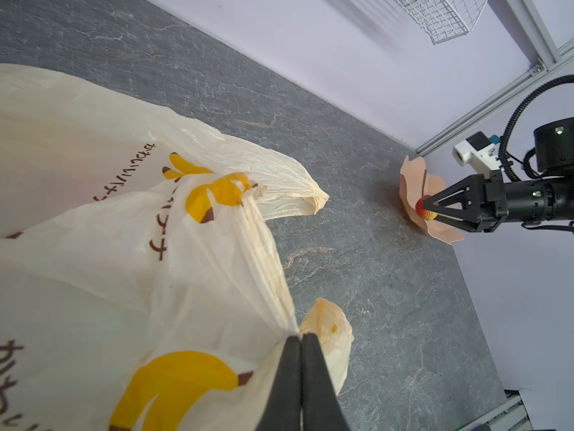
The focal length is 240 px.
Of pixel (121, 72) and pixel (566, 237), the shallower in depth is pixel (121, 72).
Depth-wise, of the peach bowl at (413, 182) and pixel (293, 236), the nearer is pixel (293, 236).
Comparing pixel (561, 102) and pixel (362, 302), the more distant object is pixel (561, 102).
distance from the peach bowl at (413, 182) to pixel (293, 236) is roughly 16.6 inches
